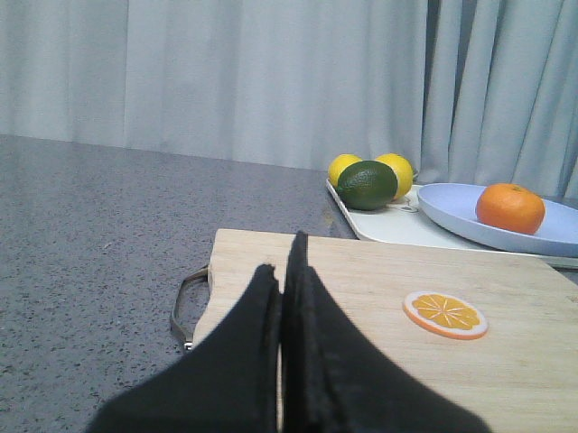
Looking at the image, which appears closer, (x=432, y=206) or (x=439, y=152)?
(x=432, y=206)

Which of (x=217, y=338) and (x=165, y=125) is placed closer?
(x=217, y=338)

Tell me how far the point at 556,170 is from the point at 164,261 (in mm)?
773

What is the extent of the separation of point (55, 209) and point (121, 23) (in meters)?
0.363

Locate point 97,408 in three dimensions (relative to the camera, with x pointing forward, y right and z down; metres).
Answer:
(0.216, -0.093, 0.103)

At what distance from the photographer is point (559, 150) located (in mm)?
830

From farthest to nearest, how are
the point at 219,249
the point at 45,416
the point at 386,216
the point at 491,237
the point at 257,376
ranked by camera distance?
the point at 386,216 > the point at 491,237 > the point at 219,249 > the point at 45,416 > the point at 257,376

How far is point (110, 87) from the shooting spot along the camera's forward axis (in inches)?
28.01

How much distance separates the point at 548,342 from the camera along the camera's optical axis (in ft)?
0.989

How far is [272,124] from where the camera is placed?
763 mm

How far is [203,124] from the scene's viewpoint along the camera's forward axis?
0.750 m

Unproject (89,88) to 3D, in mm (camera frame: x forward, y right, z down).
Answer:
(709, -317, -171)

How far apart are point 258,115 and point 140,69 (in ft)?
0.659

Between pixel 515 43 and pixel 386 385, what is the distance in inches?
32.77

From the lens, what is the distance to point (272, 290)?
10.7 cm

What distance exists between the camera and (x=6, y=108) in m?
0.703

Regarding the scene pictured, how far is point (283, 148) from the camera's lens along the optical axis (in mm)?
779

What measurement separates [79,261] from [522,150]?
0.767 meters

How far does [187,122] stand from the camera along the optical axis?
2.442 ft

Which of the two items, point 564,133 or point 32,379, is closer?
point 32,379

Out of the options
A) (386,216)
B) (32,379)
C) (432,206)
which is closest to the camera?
(32,379)

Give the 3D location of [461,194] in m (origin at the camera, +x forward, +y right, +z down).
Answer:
(0.663, 0.257, -0.003)
